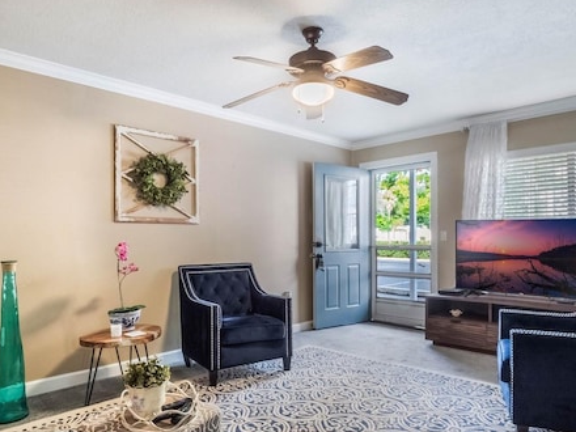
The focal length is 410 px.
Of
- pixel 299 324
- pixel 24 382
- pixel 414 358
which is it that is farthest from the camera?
pixel 299 324

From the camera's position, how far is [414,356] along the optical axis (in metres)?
3.80

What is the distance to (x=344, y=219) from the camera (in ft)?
17.0

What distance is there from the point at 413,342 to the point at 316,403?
1.97 meters

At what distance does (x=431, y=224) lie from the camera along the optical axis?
495 cm

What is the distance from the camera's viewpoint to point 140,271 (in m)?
3.54

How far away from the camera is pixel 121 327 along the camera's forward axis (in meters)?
2.83

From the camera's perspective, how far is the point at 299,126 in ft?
16.0

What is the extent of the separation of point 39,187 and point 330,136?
3.44 meters

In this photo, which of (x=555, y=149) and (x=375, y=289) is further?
(x=375, y=289)

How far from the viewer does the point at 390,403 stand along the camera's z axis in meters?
2.72

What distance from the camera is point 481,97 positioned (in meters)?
3.92

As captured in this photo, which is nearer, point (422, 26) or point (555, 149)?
point (422, 26)

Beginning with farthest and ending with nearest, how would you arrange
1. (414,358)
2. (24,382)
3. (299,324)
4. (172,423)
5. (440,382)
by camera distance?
(299,324)
(414,358)
(440,382)
(24,382)
(172,423)

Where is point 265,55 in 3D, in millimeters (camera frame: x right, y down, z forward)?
(-164, -1139, 2987)

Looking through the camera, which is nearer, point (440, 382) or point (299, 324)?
point (440, 382)

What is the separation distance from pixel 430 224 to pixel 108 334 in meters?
3.75

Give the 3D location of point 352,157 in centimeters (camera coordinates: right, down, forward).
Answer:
(90, -80, 577)

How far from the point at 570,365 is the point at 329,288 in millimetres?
3007

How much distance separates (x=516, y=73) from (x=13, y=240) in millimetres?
4013

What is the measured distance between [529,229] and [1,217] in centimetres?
438

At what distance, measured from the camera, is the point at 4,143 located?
9.42 ft

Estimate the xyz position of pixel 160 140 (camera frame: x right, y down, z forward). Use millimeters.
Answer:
(-1151, -674, 3727)
